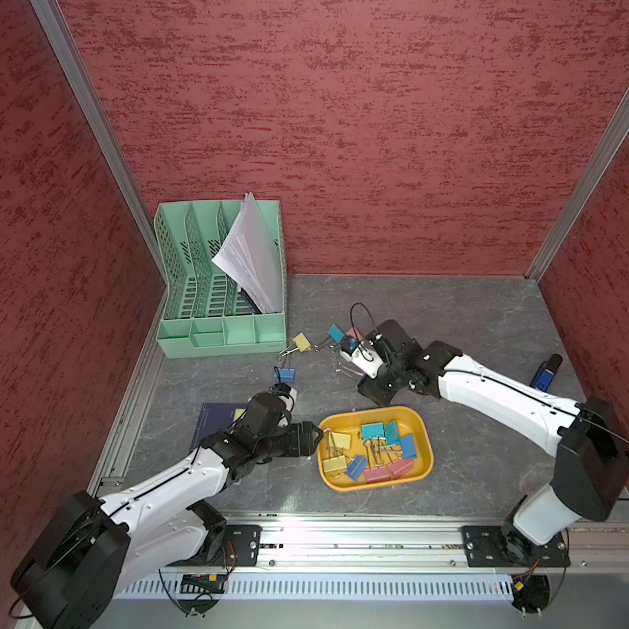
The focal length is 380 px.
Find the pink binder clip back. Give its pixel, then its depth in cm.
(381, 474), 84.5 cm
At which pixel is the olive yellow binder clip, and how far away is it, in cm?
(339, 441), 86.8 cm
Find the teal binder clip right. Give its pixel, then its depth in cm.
(392, 428), 88.7 cm
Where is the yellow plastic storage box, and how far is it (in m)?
(374, 448), 0.876 m
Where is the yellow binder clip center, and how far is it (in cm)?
(332, 464), 83.5 cm
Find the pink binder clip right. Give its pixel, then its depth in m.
(401, 468), 0.831 m
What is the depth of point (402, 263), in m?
1.234
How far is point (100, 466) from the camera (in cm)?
90.5
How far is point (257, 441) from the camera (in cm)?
65.9
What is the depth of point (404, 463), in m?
0.852
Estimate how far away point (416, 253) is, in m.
1.202
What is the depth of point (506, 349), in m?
1.064
